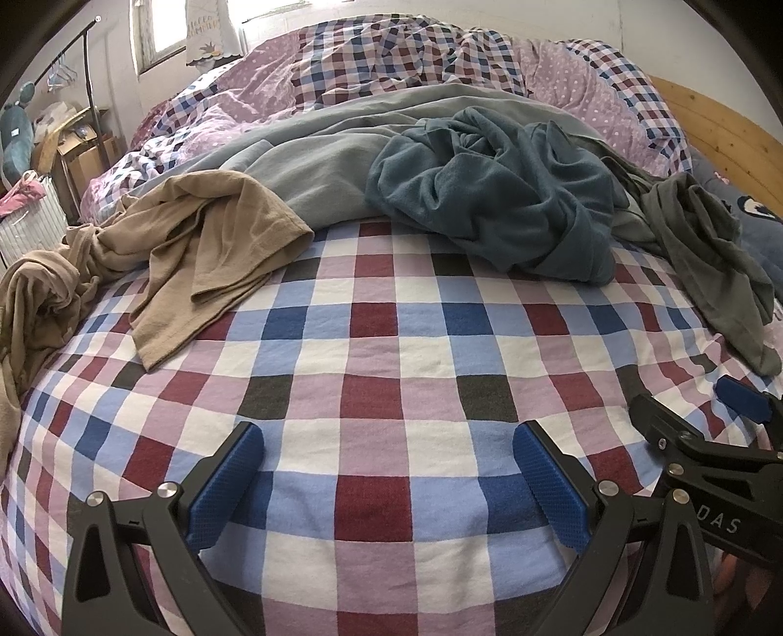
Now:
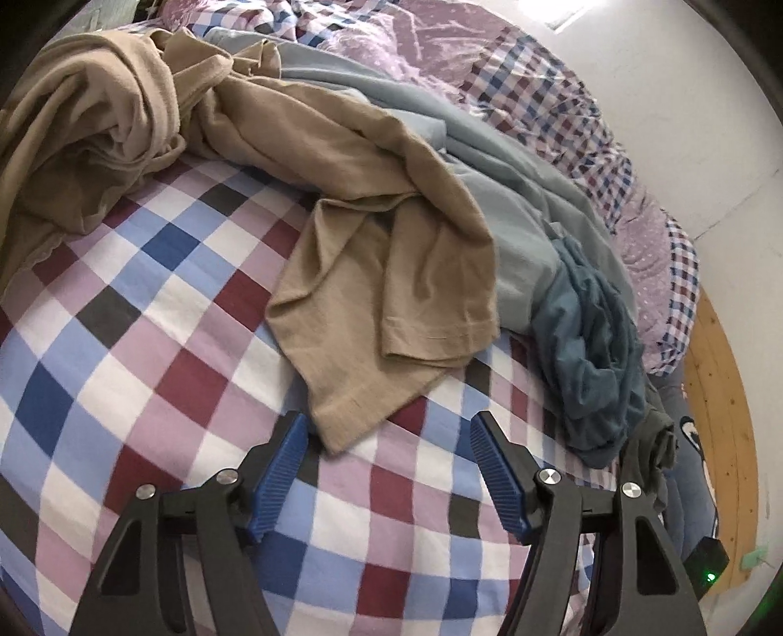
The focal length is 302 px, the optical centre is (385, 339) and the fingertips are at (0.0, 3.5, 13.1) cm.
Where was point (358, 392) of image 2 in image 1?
[172, 330]
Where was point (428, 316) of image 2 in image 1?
[231, 260]
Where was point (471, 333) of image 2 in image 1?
[258, 244]
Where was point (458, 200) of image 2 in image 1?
[219, 181]
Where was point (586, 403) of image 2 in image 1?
[441, 203]
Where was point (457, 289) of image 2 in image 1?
[244, 227]
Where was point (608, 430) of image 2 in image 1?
[533, 215]
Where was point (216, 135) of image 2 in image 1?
[109, 263]
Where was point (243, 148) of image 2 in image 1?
[123, 259]
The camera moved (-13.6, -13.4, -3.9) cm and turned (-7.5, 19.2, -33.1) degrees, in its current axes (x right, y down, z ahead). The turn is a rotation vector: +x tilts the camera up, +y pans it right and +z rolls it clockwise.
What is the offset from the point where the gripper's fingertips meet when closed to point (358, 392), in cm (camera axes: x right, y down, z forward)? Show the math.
Same point in image 1: (172, 330)
Lens distortion: too large to triangulate
Depth ≈ 14.0 cm
Right of the camera = (x - centre x) * depth / focal length = (358 - 385) * 14.0 / 302 = -1.3 cm
Down from the camera = (y - centre y) * depth / focal length = (392 - 339) * 14.0 / 302 = 2.5 cm
Offset = (right, down, depth) - fingertips = (-1.3, 2.5, 14.0) - (0.0, 3.5, 13.1) = (-1.3, -1.0, 0.9) cm
Would the fingertips close on that exact spot? maybe
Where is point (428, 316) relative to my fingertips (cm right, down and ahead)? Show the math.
Same point in image 1: (231, 260)
Lens distortion: too large to triangulate
Depth ≈ 18.0 cm
Right of the camera = (x - centre x) * depth / focal length = (428 - 385) * 18.0 / 302 = 2.6 cm
Down from the camera = (y - centre y) * depth / focal length = (316 - 339) * 18.0 / 302 = -1.4 cm
Offset = (right, down, depth) - fingertips = (2.6, -1.4, 18.0) - (0.0, 3.5, 13.1) = (2.6, -4.9, 4.9) cm
Would the fingertips close on that exact spot? no
